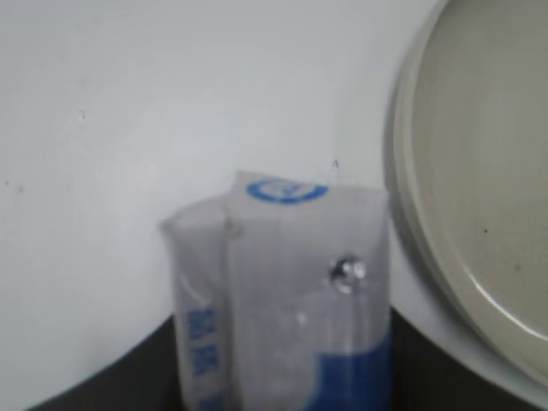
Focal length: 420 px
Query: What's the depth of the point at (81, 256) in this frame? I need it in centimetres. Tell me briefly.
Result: The z-distance from the camera to the point at (81, 256) is 13.1 centimetres.
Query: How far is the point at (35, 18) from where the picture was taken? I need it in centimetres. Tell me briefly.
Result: The point at (35, 18) sits 13.9 centimetres from the camera.
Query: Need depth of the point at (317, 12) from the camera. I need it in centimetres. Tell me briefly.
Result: Relative to the camera, the point at (317, 12) sits at a depth of 15.5 centimetres.
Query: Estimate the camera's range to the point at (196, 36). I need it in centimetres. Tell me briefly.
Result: Along the camera's viewing axis, the point at (196, 36) is 14.6 centimetres out.
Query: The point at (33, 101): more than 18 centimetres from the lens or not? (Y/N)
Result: N.
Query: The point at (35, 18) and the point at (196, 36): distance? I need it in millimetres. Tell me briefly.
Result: The estimated distance from the point at (196, 36) to the point at (35, 18) is 52 millimetres.
